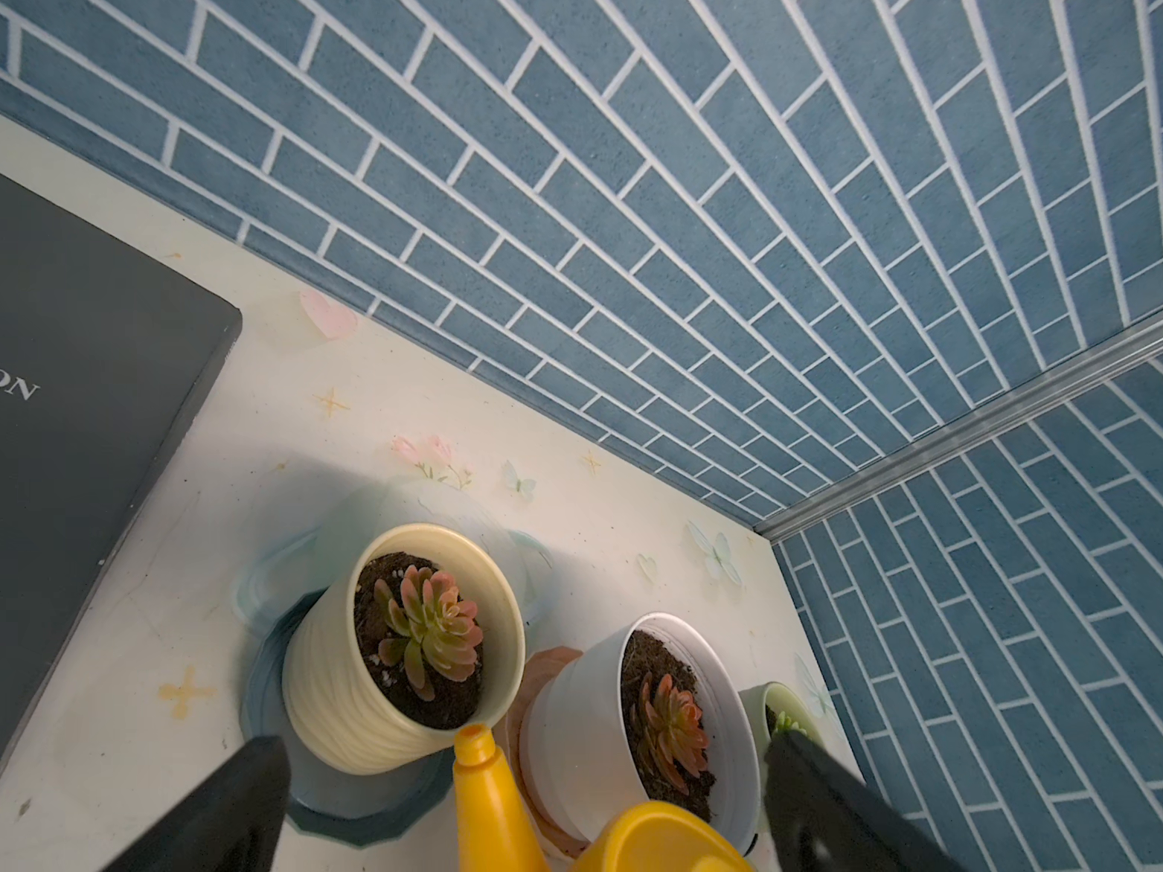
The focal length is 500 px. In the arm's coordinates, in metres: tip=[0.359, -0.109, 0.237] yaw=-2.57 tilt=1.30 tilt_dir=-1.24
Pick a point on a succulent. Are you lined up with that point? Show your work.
Succulent: at (427, 628)
Where the gripper would land if it went straight down: (197, 857)
Error right in the image ≈ 0.051 m
Error up in the image ≈ 0.083 m
Image right, in the arm's axes = (cos(yaw), sin(yaw)) = (cos(-2.57), sin(-2.57)) = (-0.841, -0.541)
Image up, in the arm's axes = (-sin(yaw), cos(yaw)) = (0.541, -0.841)
Move = error right · image right + error up · image up = 0.051 · (-0.841, -0.541) + 0.083 · (0.541, -0.841) = (0.002, -0.097) m
New position = tip + move = (0.359, -0.109) + (0.002, -0.097) = (0.361, -0.206) m
Distance to move = √(0.002² + (-0.097)²) = 0.097 m
Lined up (within 0.02 m)? 0.097 ≥ 0.02, so no
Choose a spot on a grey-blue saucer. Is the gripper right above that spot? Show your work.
Grey-blue saucer: at (354, 797)
Where the gripper would land if it went straight down: (197, 857)
Error right in the image ≈ 0.068 m
Error up in the image ≈ 0.029 m
Image right, in the arm's axes = (cos(yaw), sin(yaw)) = (cos(-2.57), sin(-2.57)) = (-0.841, -0.541)
Image up, in the arm's axes = (-sin(yaw), cos(yaw)) = (0.541, -0.841)
Move = error right · image right + error up · image up = 0.068 · (-0.841, -0.541) + 0.029 · (0.541, -0.841) = (-0.041, -0.061) m
New position = tip + move = (0.359, -0.109) + (-0.041, -0.061) = (0.318, -0.170) m
Distance to move = √((-0.041)² + (-0.061)²) = 0.073 m
Lined up (within 0.02 m)? 0.073 ≥ 0.02, so no
